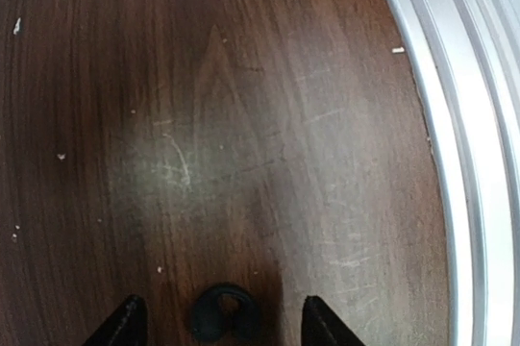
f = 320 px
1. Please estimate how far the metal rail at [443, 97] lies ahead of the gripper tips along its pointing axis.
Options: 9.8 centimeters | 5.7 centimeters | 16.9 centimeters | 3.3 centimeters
5.7 centimeters
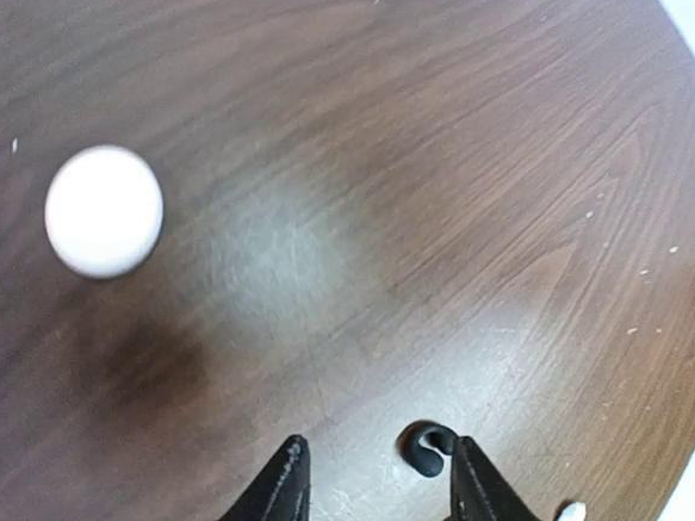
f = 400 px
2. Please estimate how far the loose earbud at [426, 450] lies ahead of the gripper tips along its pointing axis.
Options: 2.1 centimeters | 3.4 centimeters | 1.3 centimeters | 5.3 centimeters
5.3 centimeters
